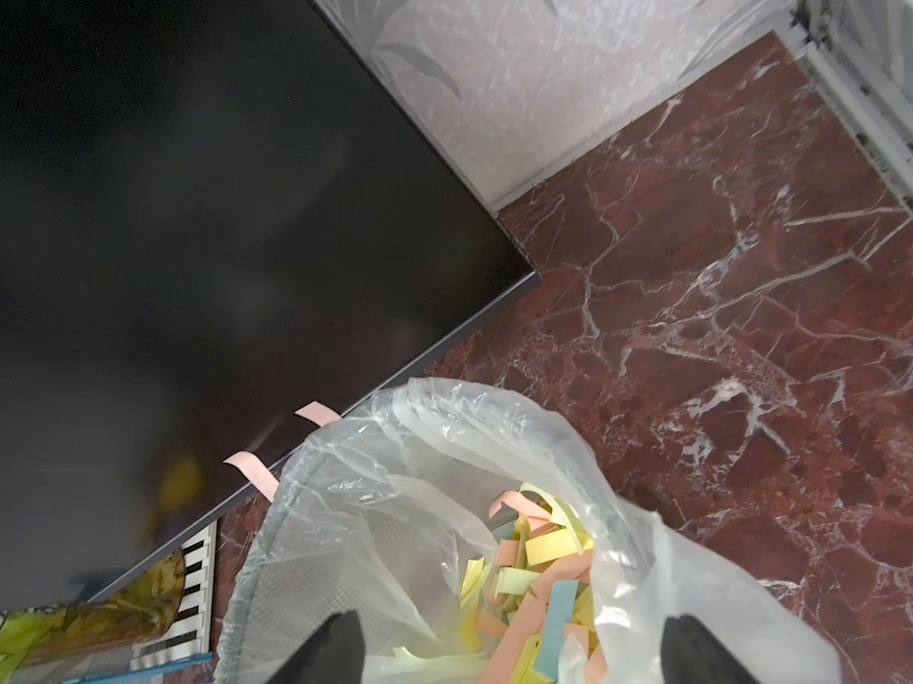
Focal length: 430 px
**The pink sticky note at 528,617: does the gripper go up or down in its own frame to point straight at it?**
Down.

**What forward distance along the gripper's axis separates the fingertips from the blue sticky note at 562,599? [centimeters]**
17.0 cm.

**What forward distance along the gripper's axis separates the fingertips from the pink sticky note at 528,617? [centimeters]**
16.7 cm.

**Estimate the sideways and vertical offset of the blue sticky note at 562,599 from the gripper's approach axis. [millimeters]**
Right: 41 mm / down: 203 mm.

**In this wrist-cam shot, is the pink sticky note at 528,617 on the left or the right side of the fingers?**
Right.

